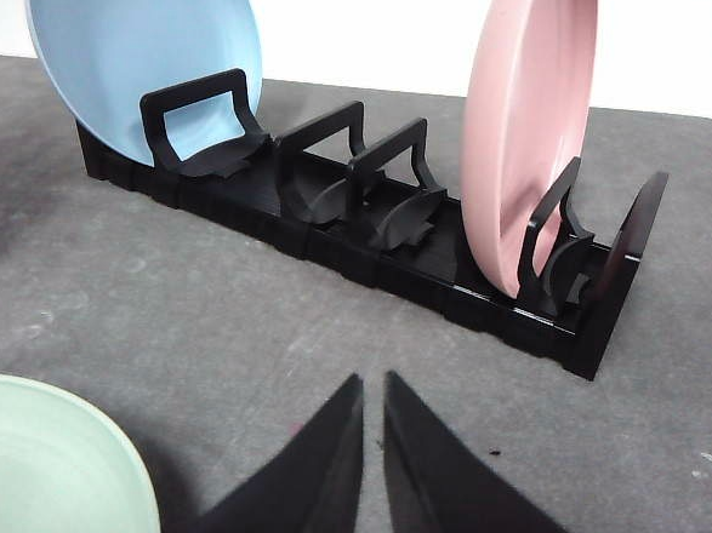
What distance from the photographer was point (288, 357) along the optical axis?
29.2 cm

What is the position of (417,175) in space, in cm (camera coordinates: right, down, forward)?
(4.7, -6.9, 41.2)

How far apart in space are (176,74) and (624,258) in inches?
14.48

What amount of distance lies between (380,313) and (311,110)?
1.149 ft

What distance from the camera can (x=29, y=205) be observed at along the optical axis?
0.40 m

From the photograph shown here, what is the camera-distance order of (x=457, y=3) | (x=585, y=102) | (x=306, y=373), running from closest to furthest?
(x=306, y=373), (x=585, y=102), (x=457, y=3)

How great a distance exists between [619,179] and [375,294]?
305 millimetres

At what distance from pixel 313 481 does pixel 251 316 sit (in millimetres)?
254

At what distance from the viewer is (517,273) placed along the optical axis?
0.30 metres

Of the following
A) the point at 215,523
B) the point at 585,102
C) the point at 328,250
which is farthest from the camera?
the point at 585,102

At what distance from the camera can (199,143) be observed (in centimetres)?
45.1

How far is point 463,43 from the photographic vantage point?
651mm

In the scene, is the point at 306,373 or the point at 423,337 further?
the point at 423,337

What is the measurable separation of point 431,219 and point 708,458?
0.754 ft

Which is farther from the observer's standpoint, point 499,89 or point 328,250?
point 328,250

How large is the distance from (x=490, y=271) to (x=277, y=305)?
0.419 ft

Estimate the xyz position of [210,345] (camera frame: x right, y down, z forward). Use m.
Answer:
(-0.078, 0.042, 0.296)

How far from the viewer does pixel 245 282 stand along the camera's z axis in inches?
13.56

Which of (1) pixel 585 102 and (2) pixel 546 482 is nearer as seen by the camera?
(2) pixel 546 482

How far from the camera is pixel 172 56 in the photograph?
0.45 m

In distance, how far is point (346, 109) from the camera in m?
0.40

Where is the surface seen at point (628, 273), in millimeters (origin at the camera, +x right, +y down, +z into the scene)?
(128, 3, 255)

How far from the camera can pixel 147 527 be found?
7.54 inches
